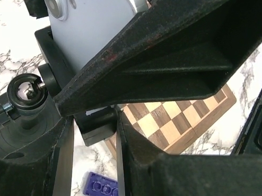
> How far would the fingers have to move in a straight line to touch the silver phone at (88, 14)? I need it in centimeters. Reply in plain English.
The straight-line distance between the gripper tips and the silver phone at (88, 14) is 7.6 centimeters.
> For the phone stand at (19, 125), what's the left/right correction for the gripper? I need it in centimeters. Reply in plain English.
To be in line with the phone stand at (19, 125), the fingertips should slide 11.1 centimeters left.
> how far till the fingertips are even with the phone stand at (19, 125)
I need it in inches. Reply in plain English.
The gripper's remaining advance to be level with the phone stand at (19, 125) is 2.5 inches.
